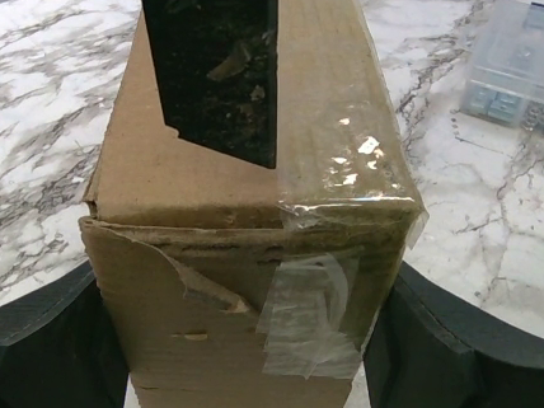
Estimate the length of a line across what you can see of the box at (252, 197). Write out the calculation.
Physical span ≈ 6.2 cm
Opposite edges: (86, 249), (401, 151)
Span in pixels = √((401 - 86)² + (249 - 151)²) = 330 px
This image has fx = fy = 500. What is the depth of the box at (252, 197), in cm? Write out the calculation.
Distance = focal length × physical span / span in pixels = 500 × 6.2 / 330 = 9.4 cm
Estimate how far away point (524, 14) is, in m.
0.451
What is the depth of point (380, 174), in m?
0.092
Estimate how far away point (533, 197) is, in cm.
34.4
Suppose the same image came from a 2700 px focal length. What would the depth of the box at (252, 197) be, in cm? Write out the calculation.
Distance = focal length × physical span / span in pixels = 2700 × 6.2 / 330 = 50.7 cm
